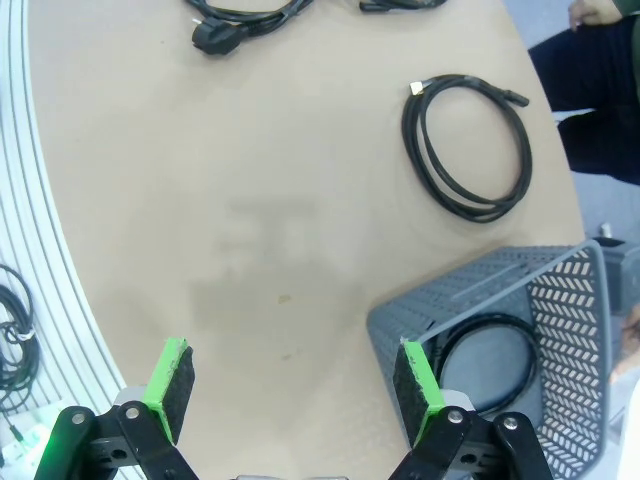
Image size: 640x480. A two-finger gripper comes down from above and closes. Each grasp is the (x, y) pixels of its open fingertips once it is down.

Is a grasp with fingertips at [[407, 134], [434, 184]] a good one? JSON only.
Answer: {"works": false, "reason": "too_narrow"}

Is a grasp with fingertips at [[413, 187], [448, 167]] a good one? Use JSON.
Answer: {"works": true}

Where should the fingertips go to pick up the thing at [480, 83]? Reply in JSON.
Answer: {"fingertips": [[407, 185], [452, 166]]}

